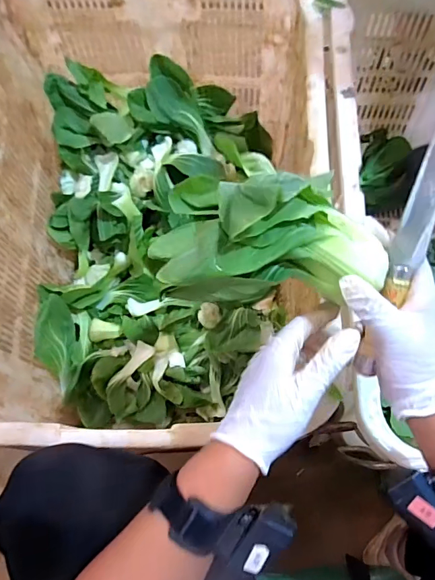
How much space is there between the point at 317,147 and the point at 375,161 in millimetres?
362

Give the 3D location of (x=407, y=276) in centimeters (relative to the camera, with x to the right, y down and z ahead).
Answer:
(14.6, -0.7, 32.3)

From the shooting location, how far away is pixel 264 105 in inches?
34.10

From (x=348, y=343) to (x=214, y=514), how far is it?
0.15 metres

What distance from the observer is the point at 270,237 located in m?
0.31

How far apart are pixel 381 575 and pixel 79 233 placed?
2.379 feet

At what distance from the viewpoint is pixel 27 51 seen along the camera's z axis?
2.527ft

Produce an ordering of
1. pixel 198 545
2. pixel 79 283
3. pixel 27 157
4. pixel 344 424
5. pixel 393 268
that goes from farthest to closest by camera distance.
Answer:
pixel 79 283 → pixel 27 157 → pixel 344 424 → pixel 393 268 → pixel 198 545

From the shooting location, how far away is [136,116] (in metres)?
0.80

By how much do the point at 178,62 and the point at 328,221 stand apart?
0.62 metres

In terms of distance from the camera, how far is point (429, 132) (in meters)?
0.84

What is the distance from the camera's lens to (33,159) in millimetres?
774

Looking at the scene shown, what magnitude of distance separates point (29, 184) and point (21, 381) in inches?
12.40

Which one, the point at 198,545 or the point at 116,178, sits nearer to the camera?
the point at 198,545

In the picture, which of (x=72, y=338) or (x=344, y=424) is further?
(x=72, y=338)

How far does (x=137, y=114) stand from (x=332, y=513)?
762 millimetres

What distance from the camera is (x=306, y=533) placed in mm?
689

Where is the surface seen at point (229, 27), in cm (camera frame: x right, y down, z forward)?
(2.7, -39.3, 77.0)

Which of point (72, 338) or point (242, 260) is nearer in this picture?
point (242, 260)

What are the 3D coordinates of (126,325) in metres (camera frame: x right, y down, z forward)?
(-0.153, 0.072, 0.756)

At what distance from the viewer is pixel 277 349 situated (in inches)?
12.53

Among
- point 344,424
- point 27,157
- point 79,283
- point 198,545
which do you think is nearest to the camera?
point 198,545

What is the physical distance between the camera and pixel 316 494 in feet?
2.31
